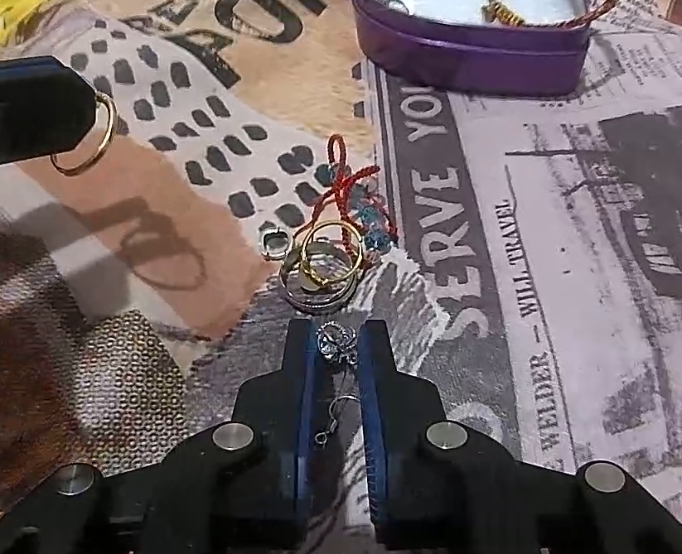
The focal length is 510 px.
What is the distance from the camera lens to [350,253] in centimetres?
15.1

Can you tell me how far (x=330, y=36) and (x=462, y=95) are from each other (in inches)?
2.70

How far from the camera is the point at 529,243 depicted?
14.5cm

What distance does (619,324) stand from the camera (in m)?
0.13

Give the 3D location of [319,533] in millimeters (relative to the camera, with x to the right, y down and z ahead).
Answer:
(-4, 59, 106)

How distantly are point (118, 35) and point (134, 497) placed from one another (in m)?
0.18

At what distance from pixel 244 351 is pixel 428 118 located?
110 millimetres

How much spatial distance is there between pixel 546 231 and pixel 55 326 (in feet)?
0.46

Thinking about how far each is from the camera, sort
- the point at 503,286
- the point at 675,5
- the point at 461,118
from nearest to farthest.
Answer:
the point at 503,286, the point at 461,118, the point at 675,5

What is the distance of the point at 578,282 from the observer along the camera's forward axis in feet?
0.45

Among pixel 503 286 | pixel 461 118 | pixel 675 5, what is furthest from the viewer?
pixel 675 5

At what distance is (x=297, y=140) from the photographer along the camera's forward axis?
0.18 metres

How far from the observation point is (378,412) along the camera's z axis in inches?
3.48

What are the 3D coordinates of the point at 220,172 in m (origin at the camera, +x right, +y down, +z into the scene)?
(-0.041, -0.035, 0.168)

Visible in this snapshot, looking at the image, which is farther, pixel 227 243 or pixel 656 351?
pixel 227 243

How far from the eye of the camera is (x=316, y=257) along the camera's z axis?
0.15 meters

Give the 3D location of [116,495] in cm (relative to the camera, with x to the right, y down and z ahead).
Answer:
(-3.4, 3.5, 7.0)

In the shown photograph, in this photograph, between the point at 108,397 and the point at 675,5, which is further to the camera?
the point at 675,5

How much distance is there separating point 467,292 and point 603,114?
0.340ft

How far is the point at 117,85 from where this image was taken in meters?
0.17

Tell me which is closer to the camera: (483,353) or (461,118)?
(483,353)

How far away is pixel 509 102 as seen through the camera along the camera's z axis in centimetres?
18.7

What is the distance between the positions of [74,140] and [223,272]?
60 mm
